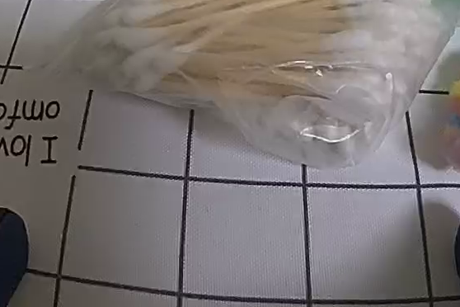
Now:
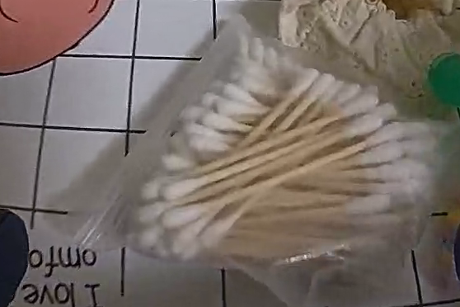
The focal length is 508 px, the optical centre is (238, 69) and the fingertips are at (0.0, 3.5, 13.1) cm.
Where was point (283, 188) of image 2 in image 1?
[252, 24]
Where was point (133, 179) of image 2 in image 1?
[99, 16]
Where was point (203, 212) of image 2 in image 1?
[163, 36]
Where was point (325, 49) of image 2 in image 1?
out of view
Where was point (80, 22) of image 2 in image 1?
out of view
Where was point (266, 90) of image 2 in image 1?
out of view
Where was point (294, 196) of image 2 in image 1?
[264, 33]
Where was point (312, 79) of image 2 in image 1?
out of view
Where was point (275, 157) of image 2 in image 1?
out of view
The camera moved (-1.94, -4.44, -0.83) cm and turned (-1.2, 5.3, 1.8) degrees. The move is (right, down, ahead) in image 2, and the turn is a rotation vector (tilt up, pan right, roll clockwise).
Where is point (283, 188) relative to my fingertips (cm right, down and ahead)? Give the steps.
Match in image 1: (252, 24)
Lens distortion: small
With the camera's turn undone = (252, 24) rotated by (1.2, -5.3, -1.8) degrees = (203, 13)
Disparity in y = 13 - 188 = -175 px
Pixels from centre = 13 - 69 = -56 px
Depth = (focal length · move down - pixels from centre · move ahead) / disparity = (508 · (-4.44) - (-56) · (-0.83)) / (-175) = (-2255.52 - 46.48) / (-175) = -2302 / (-175) = 13.2 cm
Right of the camera = (x - centre x) · depth / focal length = (283 - 238) · 13.2 / 508 = 1.2 cm
Down from the camera = (y - centre y) · depth / focal length = (188 - 69) · 13.2 / 508 = 3.1 cm
From the fingertips = (right, down, depth) - fingertips = (1.2, 3.1, 13.2) - (0.0, 3.5, 13.1) = (1.2, -0.4, 0.1) cm
If I closed now, would that point be between the fingertips? yes
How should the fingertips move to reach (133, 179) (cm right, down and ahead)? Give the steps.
Match in image 1: (99, 16)
Lens distortion: small
With the camera's turn undone = (99, 16) rotated by (1.2, -5.3, -1.8) degrees = (45, 9)
Disparity in y = 9 - 179 = -170 px
Pixels from centre = 9 - 69 = -60 px
Depth = (focal length · move down - pixels from centre · move ahead) / disparity = (508 · (-4.44) - (-60) · (-0.83)) / (-170) = (-2255.52 - 49.8) / (-170) = -2305.32 / (-170) = 13.6 cm
Right of the camera = (x - centre x) · depth / focal length = (133 - 238) · 13.6 / 508 = -2.8 cm
Down from the camera = (y - centre y) · depth / focal length = (179 - 69) · 13.6 / 508 = 2.9 cm
From the fingertips = (right, down, depth) - fingertips = (-2.8, 2.9, 13.6) - (0.0, 3.5, 13.1) = (-2.8, -0.6, 0.5) cm
If I closed now, would that point be between the fingertips? maybe
